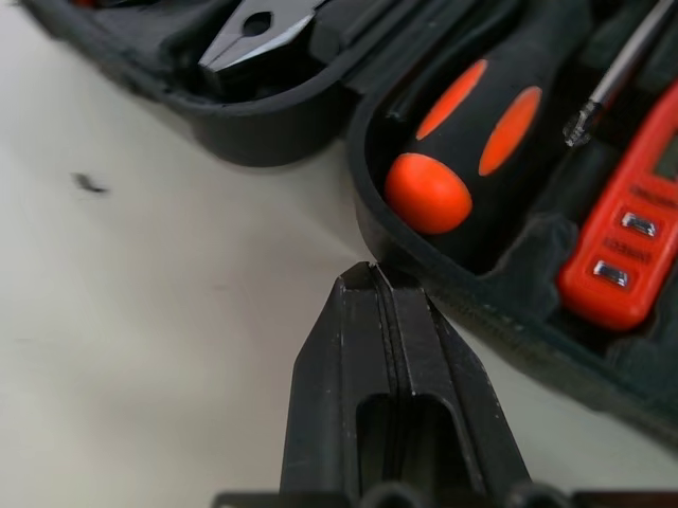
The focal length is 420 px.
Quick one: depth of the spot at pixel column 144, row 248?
0.109 m or so.
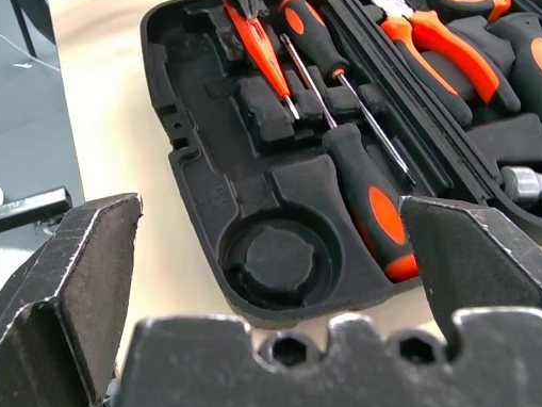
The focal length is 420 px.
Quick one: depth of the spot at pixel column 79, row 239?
0.066 m or so.
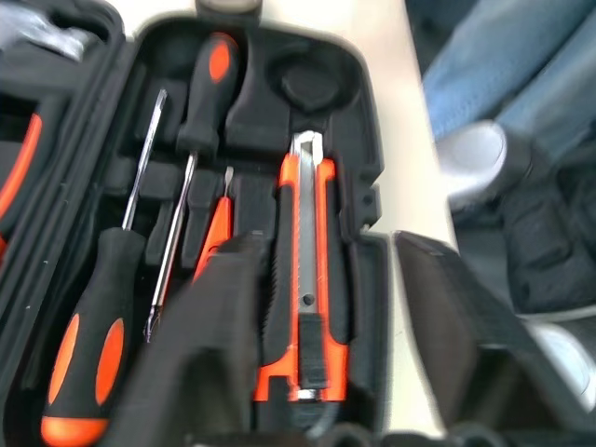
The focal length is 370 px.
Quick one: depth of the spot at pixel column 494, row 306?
0.068 m or so.
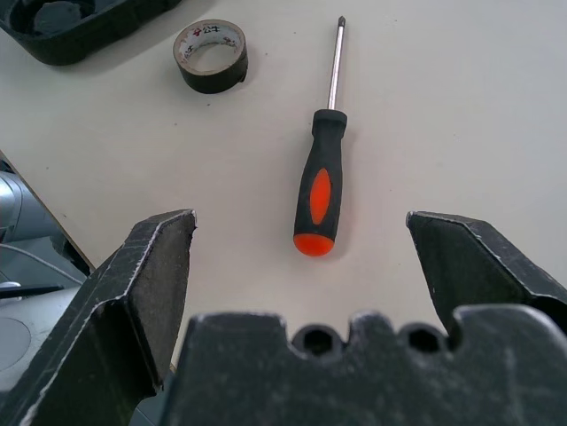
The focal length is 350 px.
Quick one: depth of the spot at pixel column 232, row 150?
0.228 m or so.
